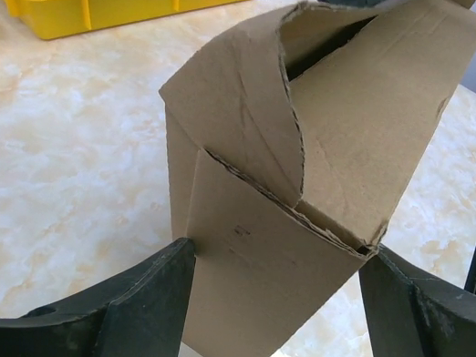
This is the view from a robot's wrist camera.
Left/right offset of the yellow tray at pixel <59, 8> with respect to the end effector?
Left: 0.22m
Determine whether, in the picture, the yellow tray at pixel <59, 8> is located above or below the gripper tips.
Above
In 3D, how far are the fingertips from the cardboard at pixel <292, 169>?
0.06m
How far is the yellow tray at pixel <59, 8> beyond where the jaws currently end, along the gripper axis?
0.30m
